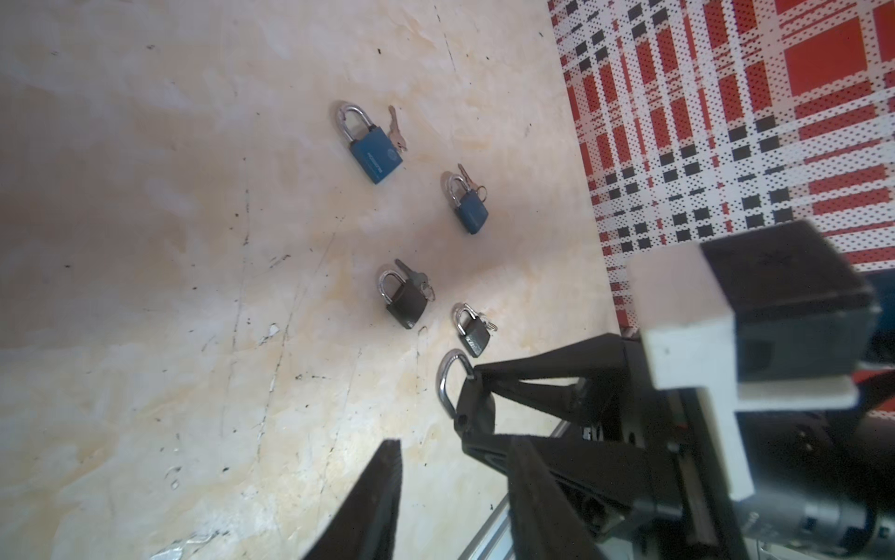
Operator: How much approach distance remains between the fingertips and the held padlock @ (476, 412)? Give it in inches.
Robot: Approximately 2.2 in.
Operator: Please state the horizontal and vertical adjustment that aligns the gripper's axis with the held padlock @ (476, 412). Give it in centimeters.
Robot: 1.3 cm right, 4.4 cm down.
